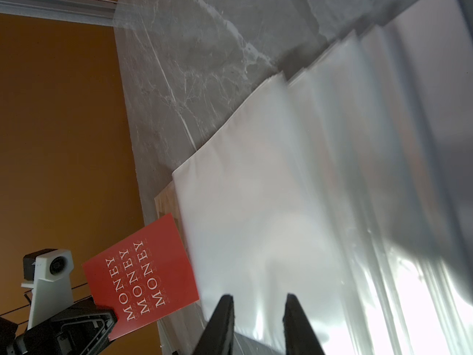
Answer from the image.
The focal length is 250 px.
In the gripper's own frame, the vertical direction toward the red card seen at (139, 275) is down.
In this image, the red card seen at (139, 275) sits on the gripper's left.
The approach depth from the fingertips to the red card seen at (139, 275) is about 0.14 metres.
